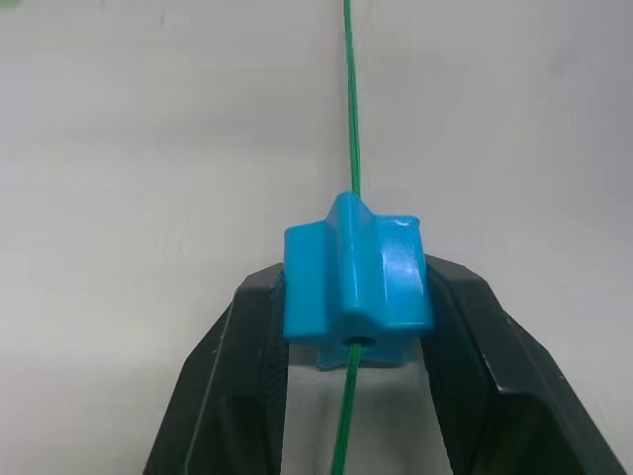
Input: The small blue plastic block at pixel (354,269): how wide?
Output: approx. 1.2 inches
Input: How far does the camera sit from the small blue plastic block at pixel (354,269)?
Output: approx. 3.0 inches
